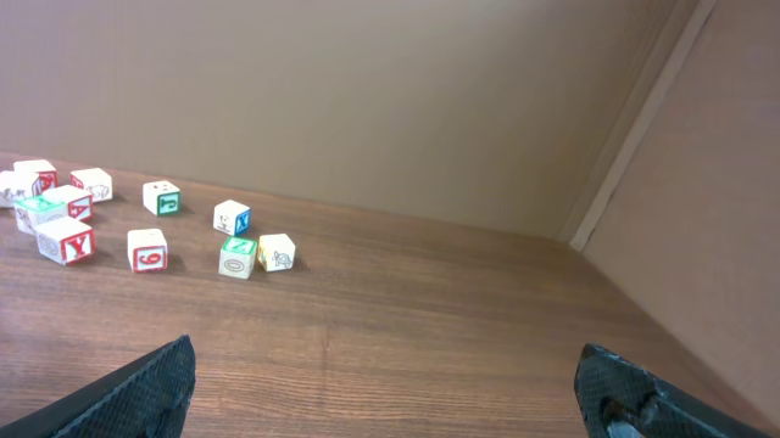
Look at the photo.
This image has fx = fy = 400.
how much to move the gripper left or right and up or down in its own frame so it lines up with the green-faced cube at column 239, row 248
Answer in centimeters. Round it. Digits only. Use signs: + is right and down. -15, 13
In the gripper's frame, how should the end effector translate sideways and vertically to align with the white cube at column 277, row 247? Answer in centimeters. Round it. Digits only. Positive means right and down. -12, 14
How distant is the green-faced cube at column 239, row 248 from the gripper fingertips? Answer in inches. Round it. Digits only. 13
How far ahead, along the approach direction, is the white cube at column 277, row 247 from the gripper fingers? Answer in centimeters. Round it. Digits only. 30
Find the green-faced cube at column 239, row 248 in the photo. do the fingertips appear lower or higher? lower
